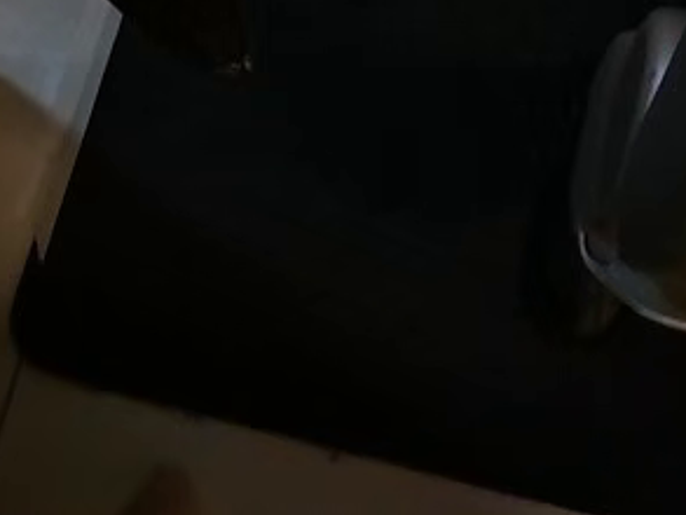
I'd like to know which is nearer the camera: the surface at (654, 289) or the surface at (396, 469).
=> surface at (654, 289)
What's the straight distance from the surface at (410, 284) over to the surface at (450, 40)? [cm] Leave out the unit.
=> 14.9
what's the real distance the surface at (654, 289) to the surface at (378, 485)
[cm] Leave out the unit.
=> 26.8
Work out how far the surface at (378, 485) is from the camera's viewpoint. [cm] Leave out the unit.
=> 53.4
